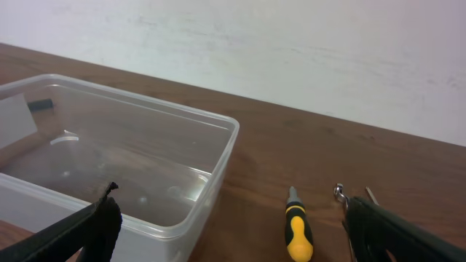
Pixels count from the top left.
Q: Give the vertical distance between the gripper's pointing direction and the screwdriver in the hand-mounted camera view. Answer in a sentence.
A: I'd say 137 mm down.
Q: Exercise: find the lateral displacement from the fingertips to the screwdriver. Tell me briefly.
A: Around 73 mm right.
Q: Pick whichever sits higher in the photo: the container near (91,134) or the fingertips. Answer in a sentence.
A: The container near (91,134) is higher in the photo.
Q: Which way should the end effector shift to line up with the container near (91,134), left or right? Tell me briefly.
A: Left!
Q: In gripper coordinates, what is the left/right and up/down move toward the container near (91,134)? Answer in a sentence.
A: The gripper should go 229 mm left and 94 mm down.
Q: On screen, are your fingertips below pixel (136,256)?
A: No.
